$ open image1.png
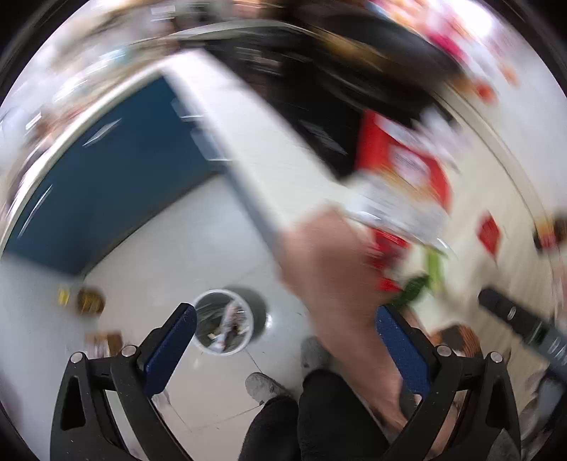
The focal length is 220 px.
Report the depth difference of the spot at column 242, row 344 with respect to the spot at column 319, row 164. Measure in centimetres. 38.5
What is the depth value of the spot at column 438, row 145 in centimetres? 32.1
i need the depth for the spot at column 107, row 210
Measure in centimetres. 79.1
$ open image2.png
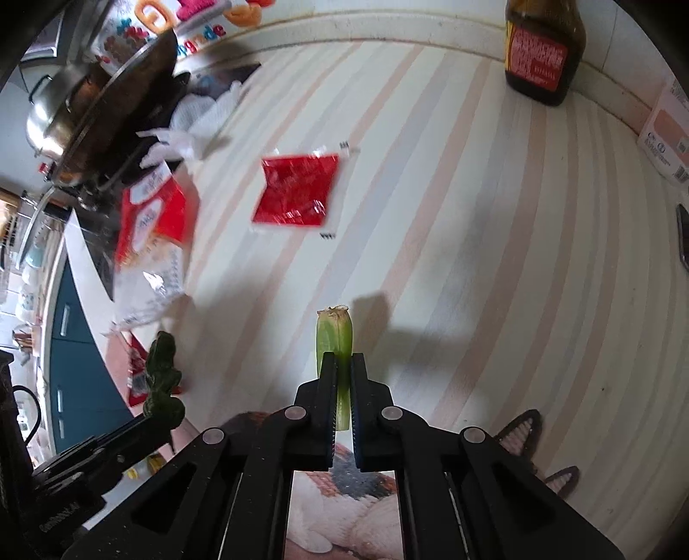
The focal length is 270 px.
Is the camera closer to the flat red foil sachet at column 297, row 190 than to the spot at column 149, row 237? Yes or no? yes
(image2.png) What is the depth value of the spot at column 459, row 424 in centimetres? 13.8
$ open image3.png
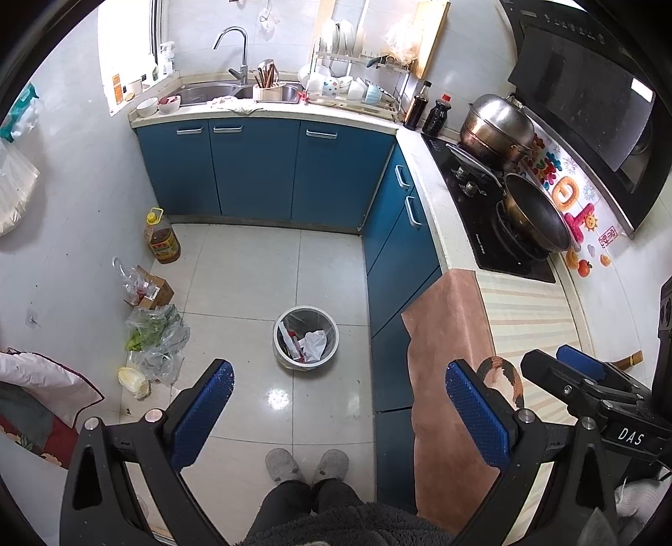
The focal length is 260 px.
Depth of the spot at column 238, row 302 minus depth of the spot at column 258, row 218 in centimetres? -18.7
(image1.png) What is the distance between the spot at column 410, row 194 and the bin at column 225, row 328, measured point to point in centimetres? 78.8
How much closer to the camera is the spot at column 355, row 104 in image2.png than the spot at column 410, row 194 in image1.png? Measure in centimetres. 9.3
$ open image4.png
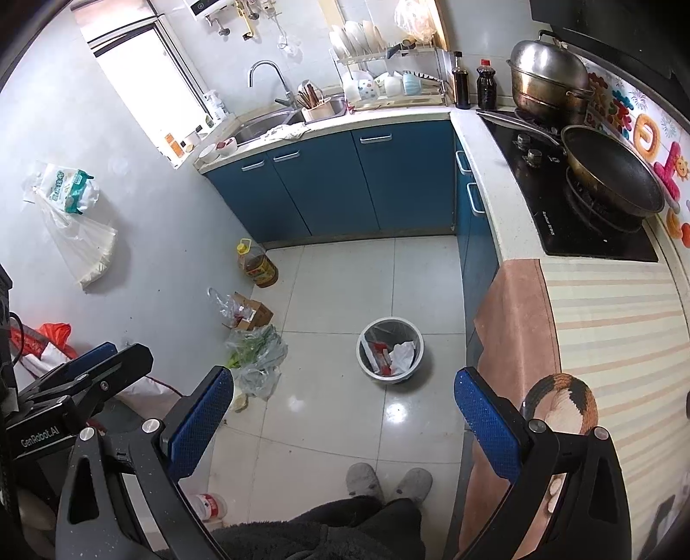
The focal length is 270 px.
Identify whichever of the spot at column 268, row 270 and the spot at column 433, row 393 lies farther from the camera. spot at column 268, row 270
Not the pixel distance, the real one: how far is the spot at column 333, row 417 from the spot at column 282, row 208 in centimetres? 108.5
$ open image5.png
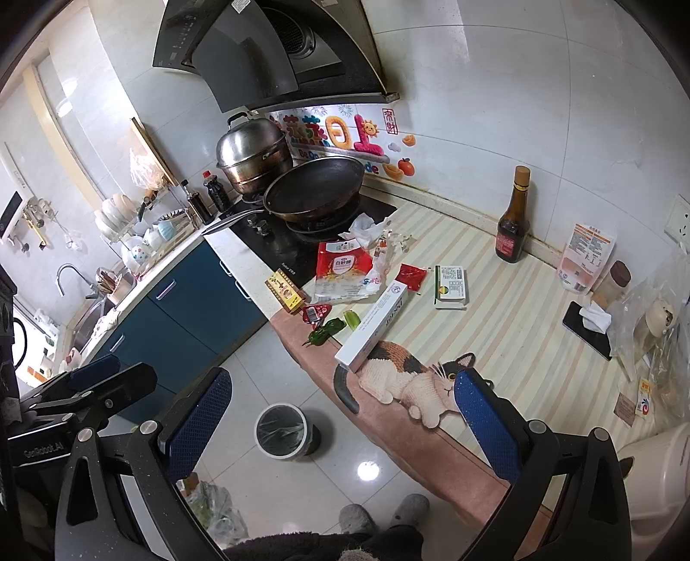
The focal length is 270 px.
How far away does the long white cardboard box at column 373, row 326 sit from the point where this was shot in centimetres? 52.0
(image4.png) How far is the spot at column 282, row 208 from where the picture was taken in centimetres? 138.1
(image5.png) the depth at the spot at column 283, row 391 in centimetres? 131.8
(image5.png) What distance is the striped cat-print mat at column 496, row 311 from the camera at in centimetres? 50.6
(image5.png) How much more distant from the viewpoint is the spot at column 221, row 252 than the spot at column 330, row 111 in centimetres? 14.9
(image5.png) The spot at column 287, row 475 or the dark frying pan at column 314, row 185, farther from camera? spot at column 287, row 475
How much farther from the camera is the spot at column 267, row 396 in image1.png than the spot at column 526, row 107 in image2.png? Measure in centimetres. 58.8
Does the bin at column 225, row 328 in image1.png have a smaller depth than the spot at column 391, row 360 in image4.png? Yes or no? yes
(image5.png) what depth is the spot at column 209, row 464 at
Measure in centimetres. 112.5
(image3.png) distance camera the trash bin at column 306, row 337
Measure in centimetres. 103.2
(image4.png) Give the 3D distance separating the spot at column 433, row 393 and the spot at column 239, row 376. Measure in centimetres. 92.1
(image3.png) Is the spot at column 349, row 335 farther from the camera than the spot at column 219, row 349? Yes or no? yes
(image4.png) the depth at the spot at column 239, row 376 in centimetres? 122.3
